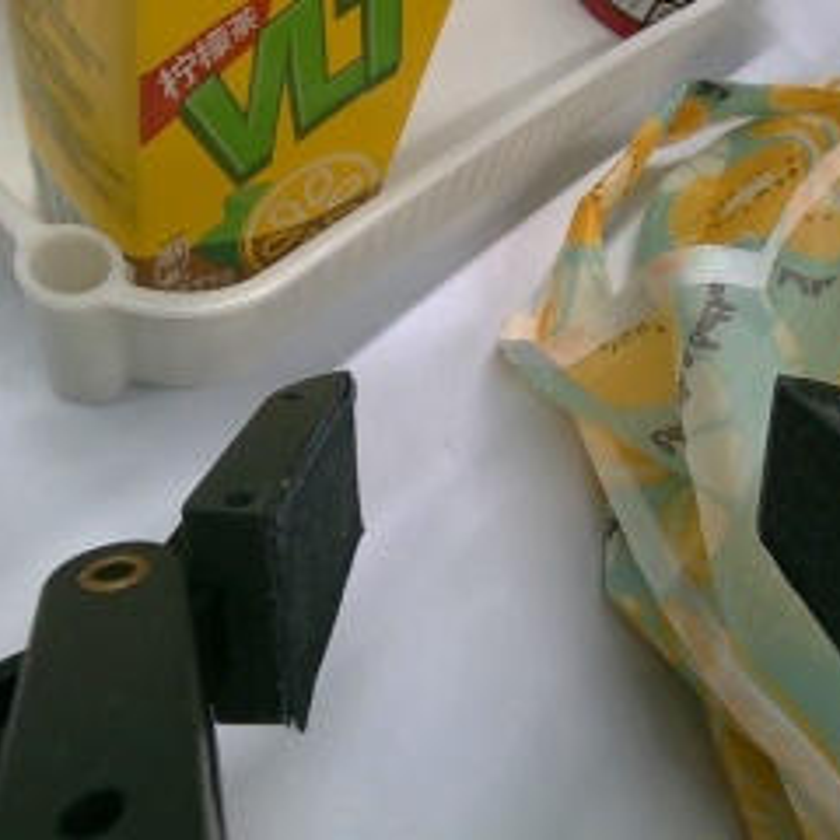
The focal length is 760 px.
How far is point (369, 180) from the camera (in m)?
0.173
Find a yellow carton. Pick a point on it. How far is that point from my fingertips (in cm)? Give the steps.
Where the fingertips would meet: pixel (554, 433), depth ~ 11.2 cm
Yellow carton: pixel (215, 110), depth ~ 12.5 cm
Ahead = object depth - fingertip depth = 12.5 - 11.2 = 1.3 cm
Right of the fingertips ~ -5.5 cm
Down from the fingertips ~ -5.3 cm
Total distance = sqrt(ahead**2 + right**2 + down**2) = sqrt(1.3**2 + (-5.5)**2 + (-5.3)**2) = 7.7 cm
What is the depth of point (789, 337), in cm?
17.3
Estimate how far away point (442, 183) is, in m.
0.170
